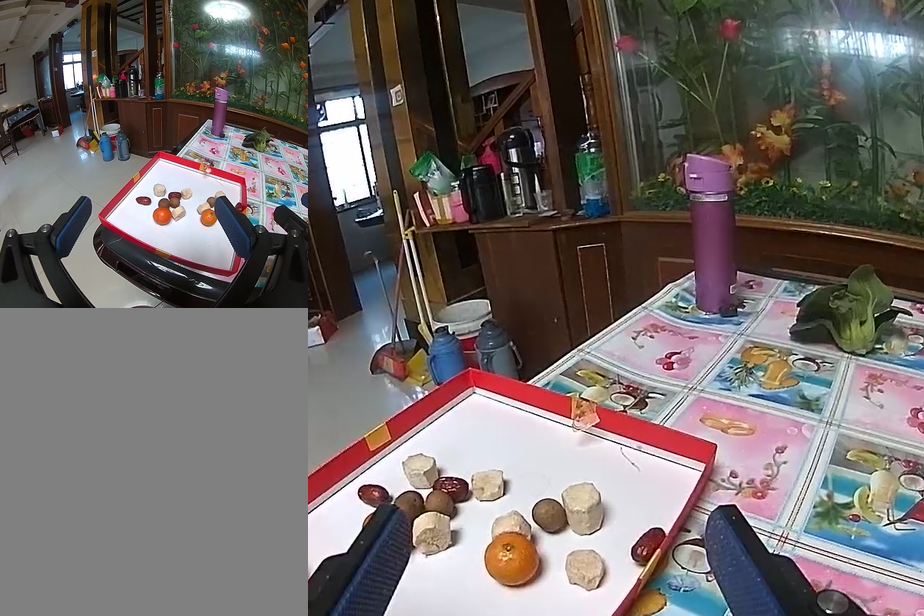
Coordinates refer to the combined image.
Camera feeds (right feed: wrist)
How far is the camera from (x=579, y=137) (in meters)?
1.695

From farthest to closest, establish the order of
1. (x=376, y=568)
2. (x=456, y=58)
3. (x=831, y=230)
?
1. (x=456, y=58)
2. (x=831, y=230)
3. (x=376, y=568)

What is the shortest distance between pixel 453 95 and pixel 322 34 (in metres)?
1.762

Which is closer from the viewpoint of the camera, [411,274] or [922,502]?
[922,502]

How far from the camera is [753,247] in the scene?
1401mm

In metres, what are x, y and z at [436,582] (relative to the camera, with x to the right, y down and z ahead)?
(-0.111, 0.169, 0.229)

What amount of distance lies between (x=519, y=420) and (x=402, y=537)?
30.9 centimetres

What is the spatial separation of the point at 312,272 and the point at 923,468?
3971 mm

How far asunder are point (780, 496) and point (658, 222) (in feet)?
4.328

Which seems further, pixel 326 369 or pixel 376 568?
pixel 326 369

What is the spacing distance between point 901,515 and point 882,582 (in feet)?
0.219

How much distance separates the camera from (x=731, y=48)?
1268 mm

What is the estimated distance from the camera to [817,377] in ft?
1.501

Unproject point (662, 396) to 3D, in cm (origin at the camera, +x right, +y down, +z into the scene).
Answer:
(4.7, 8.8, 44.7)

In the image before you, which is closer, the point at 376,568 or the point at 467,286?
the point at 376,568

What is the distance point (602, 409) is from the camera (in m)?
0.371

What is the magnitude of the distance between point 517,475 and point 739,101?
1.373 meters

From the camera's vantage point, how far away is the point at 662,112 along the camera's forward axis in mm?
1491

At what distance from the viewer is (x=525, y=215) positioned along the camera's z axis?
1775 millimetres

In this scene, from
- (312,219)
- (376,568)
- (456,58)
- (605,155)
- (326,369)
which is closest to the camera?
(376,568)

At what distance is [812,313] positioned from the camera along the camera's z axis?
509mm

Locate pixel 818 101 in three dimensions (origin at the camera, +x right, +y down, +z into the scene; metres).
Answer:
(0.630, -0.655, 1.201)

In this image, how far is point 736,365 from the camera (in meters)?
0.495
